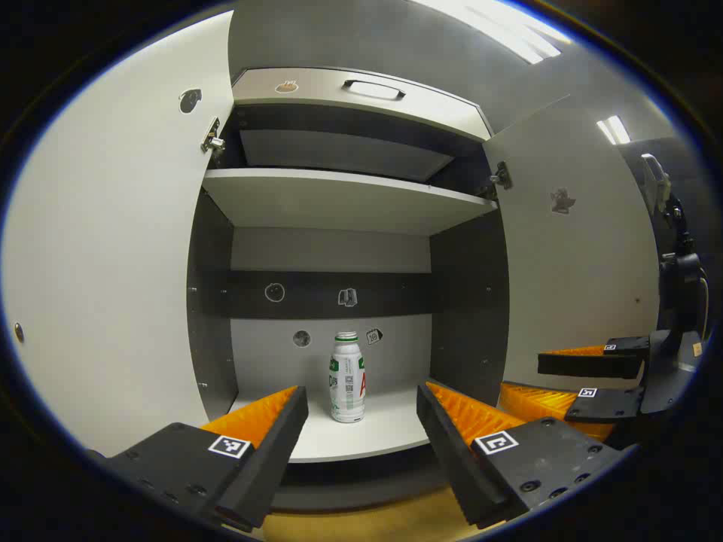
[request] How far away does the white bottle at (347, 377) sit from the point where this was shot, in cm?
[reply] 36.4 cm.
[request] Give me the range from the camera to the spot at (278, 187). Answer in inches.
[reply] 12.7 in.
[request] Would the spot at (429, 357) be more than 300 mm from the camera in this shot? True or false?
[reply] True.
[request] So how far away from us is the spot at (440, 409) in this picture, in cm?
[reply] 10.9 cm.
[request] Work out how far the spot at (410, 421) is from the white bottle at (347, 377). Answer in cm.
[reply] 16.1 cm.
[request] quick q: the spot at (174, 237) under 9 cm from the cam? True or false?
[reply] False.
